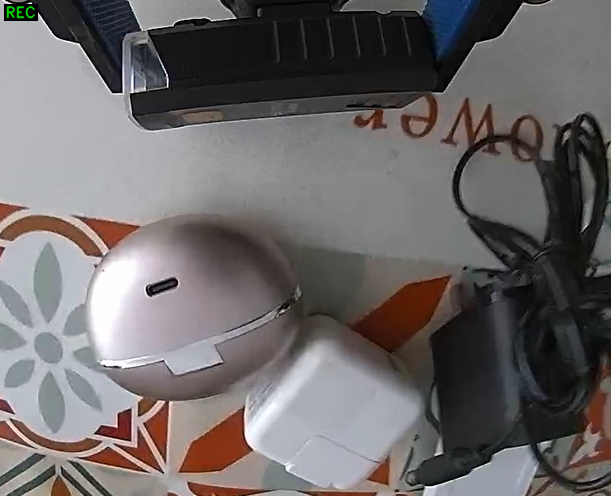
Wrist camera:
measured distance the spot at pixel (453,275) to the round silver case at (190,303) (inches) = 3.6
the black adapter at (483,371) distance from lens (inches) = 4.6
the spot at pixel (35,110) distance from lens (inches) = 5.0
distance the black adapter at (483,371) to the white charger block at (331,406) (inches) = 1.7
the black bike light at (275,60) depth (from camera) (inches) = 3.7
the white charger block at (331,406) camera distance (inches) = 5.2
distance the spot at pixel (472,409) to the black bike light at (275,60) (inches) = 4.1
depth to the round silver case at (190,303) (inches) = 4.6
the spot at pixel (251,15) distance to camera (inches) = 4.0
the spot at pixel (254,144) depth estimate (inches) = 5.5
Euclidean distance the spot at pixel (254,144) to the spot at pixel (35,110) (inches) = 2.9
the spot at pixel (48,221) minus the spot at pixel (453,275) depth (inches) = -0.9
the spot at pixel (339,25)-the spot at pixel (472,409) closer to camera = spot at pixel (339,25)
